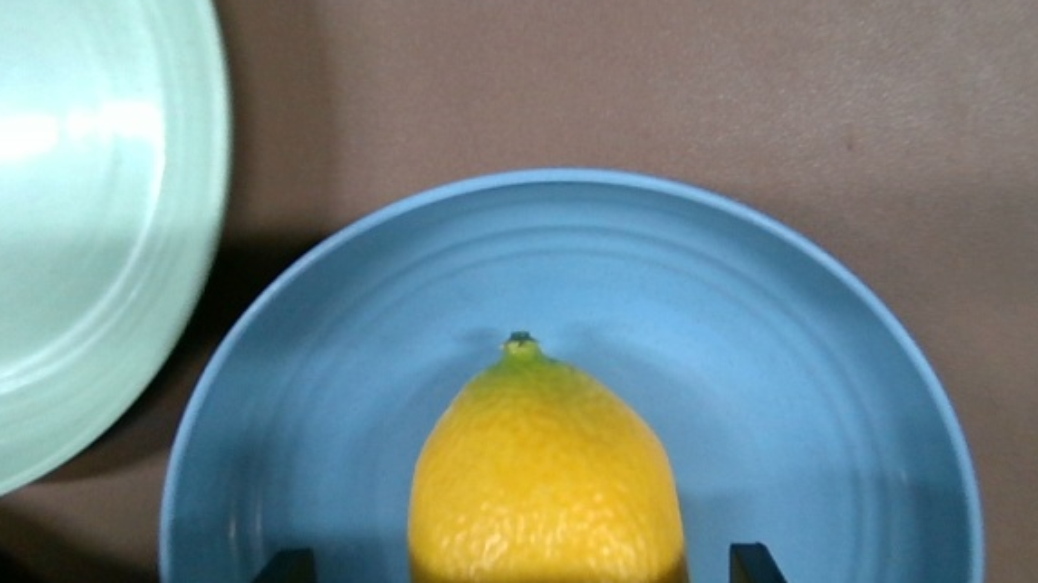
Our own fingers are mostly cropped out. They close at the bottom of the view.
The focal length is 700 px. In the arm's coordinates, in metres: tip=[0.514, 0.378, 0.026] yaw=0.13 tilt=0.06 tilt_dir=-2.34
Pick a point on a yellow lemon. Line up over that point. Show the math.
Yellow lemon: pixel (546, 542)
Spot straight below the gripper: (525, 554)
Offset right in the picture: about 0.008 m
Offset up in the picture: about 0.020 m
Picture right, in the arm's axes = (cos(yaw), sin(yaw)) = (cos(0.13), sin(0.13)) = (0.992, 0.130)
Picture up, in the arm's axes = (-sin(yaw), cos(yaw)) = (-0.130, 0.992)
Move = offset right * picture right + offset up * picture up = 0.008 * (0.992, 0.130) + 0.020 * (-0.130, 0.992) = (0.005, 0.021) m
New position = tip + move = (0.514, 0.378) + (0.005, 0.021) = (0.519, 0.399) m
Distance to move = sqrt(0.005^2 + 0.021^2) = 0.022 m
Lined up already (within 0.02 m)? 0.022 >= 0.02, so no
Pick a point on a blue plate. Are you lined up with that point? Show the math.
Blue plate: pixel (803, 406)
Spot straight below the gripper: (525, 554)
Offset right in the picture: about 0.069 m
Offset up in the picture: about 0.030 m
Picture right, in the arm's axes = (cos(yaw), sin(yaw)) = (cos(0.13), sin(0.13)) = (0.992, 0.130)
Picture up, in the arm's axes = (-sin(yaw), cos(yaw)) = (-0.130, 0.992)
Move = offset right * picture right + offset up * picture up = 0.069 * (0.992, 0.130) + 0.030 * (-0.130, 0.992) = (0.065, 0.039) m
New position = tip + move = (0.514, 0.378) + (0.065, 0.039) = (0.579, 0.417) m
Distance to move = sqrt(0.065^2 + 0.039^2) = 0.076 m
Lined up (within 0.02 m)? 0.076 >= 0.02, so no
